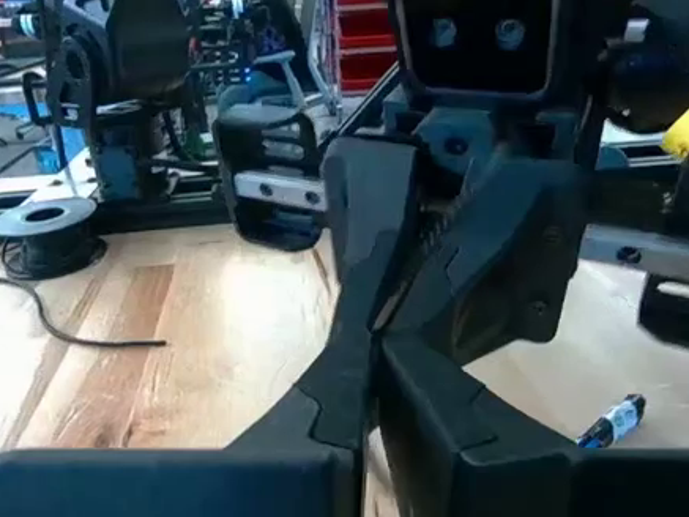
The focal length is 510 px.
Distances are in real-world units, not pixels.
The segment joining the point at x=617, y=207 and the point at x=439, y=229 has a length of fifty-one millimetres.
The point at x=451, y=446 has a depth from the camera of sixty-one millimetres.
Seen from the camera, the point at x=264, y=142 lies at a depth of one hundred eighty-three millimetres.
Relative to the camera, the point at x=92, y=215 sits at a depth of three hundred forty-nine millimetres.
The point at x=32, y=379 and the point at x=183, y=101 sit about two hundred forty-six millimetres from each other.
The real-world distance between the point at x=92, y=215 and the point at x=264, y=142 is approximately two hundred twenty-three millimetres.
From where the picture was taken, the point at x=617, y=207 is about one hundred forty-one millimetres away.
